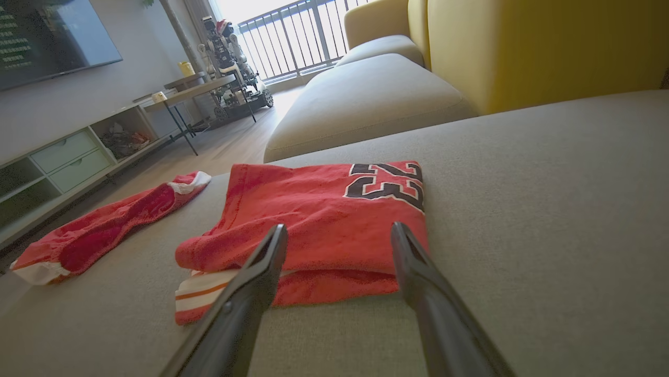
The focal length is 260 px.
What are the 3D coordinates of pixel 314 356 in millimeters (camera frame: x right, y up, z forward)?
(-14, -98, 170)

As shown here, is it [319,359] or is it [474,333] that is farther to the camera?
[319,359]

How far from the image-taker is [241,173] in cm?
30.1

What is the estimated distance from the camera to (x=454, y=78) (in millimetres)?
837

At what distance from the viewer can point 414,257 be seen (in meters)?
0.086

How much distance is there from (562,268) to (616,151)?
174 millimetres

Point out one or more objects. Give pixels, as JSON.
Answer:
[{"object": "dark wall screen", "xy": [47, 36]}]

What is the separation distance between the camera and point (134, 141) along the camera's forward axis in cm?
226.7

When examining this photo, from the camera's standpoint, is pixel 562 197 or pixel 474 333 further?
pixel 562 197

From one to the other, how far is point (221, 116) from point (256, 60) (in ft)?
5.104

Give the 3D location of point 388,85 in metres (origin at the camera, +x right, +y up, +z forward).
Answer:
(0.169, 0.395, 0.812)

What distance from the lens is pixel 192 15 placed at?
3.316m

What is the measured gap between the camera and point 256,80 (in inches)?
116.88

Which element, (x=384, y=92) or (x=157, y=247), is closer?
(x=157, y=247)

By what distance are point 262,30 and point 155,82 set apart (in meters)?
1.722

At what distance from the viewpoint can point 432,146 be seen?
1.115 ft

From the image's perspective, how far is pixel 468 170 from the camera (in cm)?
27.1

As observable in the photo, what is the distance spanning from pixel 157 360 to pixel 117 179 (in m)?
2.764
